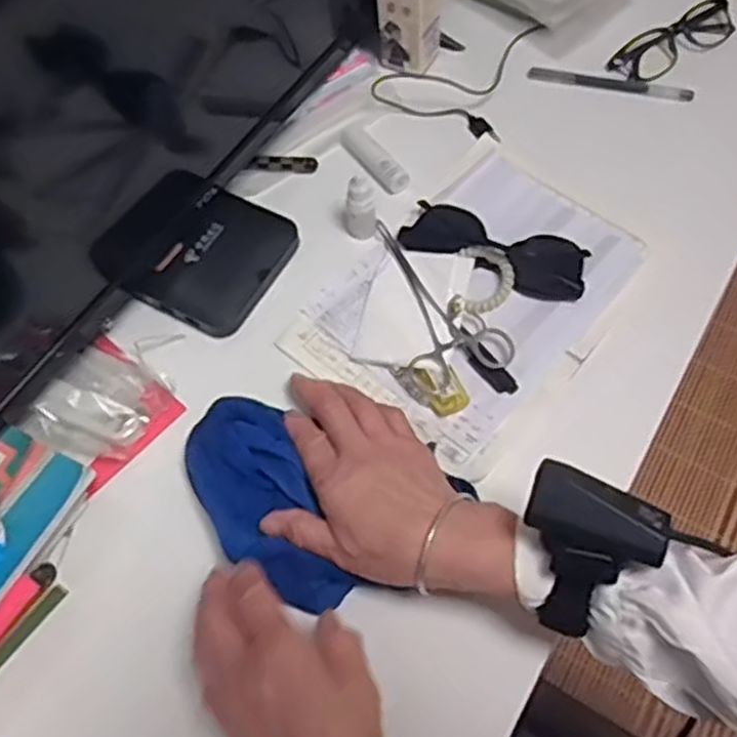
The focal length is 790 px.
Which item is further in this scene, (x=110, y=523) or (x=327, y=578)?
(x=110, y=523)

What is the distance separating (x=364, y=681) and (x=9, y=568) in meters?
0.22

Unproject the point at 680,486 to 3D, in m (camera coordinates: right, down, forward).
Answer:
(0.377, 0.139, 0.953)

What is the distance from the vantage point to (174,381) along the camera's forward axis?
55.3cm

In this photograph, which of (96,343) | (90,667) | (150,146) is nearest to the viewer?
(90,667)

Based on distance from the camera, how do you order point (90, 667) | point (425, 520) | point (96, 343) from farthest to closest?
point (96, 343)
point (90, 667)
point (425, 520)

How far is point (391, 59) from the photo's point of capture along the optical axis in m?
0.68

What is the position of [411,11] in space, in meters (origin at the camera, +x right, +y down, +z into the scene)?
(0.035, -0.292, 0.627)

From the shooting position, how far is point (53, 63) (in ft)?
2.24

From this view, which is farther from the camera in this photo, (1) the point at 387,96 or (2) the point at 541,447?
(1) the point at 387,96

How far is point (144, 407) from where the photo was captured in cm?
54.2

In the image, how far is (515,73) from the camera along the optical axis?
2.201 ft

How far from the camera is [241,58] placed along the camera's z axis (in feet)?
2.28

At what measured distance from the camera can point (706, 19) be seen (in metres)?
0.69

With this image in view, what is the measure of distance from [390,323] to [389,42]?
0.26 meters

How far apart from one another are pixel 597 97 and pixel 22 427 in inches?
20.83

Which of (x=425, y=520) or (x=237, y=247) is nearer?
(x=425, y=520)

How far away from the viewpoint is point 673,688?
40.2cm

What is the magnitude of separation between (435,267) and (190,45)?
31.2cm

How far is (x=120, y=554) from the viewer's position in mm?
530

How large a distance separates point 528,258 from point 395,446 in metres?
0.18

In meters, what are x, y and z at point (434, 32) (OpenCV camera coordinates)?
(0.059, -0.300, 0.683)

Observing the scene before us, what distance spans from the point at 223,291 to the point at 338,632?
10.25 inches
